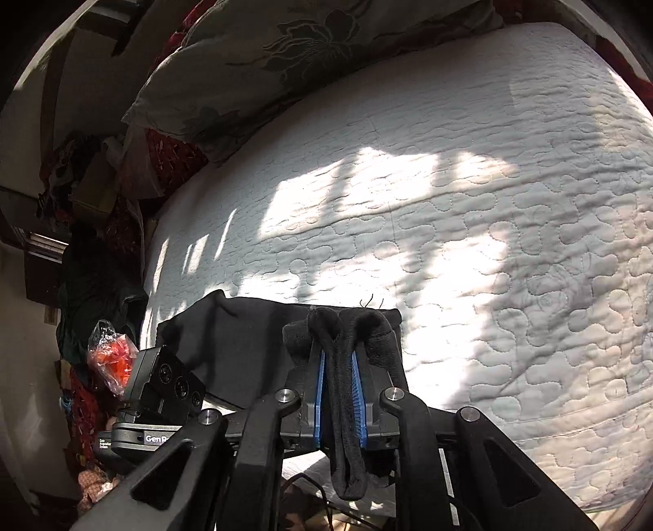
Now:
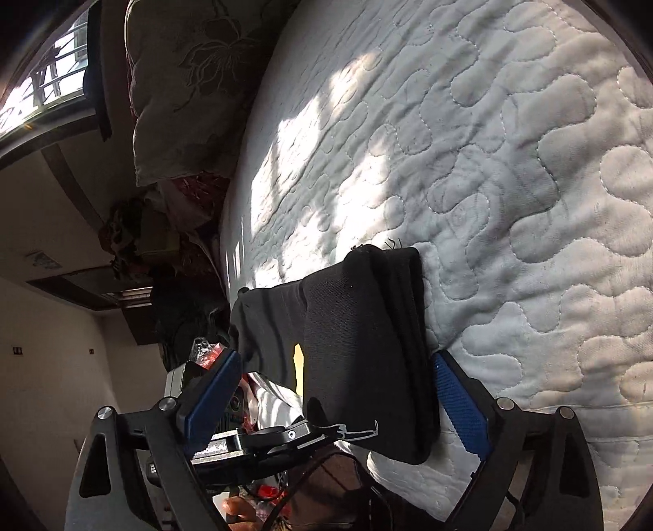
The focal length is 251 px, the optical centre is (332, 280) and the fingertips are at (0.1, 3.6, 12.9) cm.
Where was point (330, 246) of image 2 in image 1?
[412, 288]
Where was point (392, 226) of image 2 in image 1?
[496, 292]
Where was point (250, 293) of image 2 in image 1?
[248, 301]
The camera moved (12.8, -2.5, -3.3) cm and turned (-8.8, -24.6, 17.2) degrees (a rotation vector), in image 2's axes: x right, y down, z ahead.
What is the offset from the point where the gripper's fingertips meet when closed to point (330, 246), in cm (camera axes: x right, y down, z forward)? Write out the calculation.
In image 1: (412, 288)
Lens distortion: small
Without the rotation = (412, 288) rotated by (8.8, 24.6, -17.2) degrees = (553, 195)
Parallax in x = 553 - 330 = 223 px
Pixels from centre = 553 - 332 = 221 px
Depth = (focal length × move right - pixels from centre × move ahead) / parallax = (251 × 12.8 - 221 × (-3.3)) / 223 = (3212.8 - (-729.3)) / 223 = 3942.1 / 223 = 17.7 cm
Right of the camera = (x - centre x) × depth / focal length = (330 - 332) × 17.7 / 251 = -0.1 cm
Down from the camera = (y - centre y) × depth / focal length = (246 - 280) × 17.7 / 251 = -2.4 cm
Offset = (right, down, depth) - fingertips = (-0.1, -2.4, 17.7) - (0.1, 3.6, 12.9) = (-0.2, -6.0, 4.8) cm
Between the fingers? no
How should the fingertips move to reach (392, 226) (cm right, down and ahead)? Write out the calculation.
In image 1: (496, 292)
Lens distortion: too large to triangulate
Depth by eye ≈ 11.5 cm
Right of the camera = (x - centre x) × depth / focal length = (392 - 332) × 11.5 / 251 = 2.7 cm
Down from the camera = (y - centre y) × depth / focal length = (226 - 280) × 11.5 / 251 = -2.5 cm
Offset = (right, down, depth) - fingertips = (2.7, -2.5, 11.5) - (0.1, 3.6, 12.9) = (2.6, -6.1, -1.4) cm
Between the fingers? no
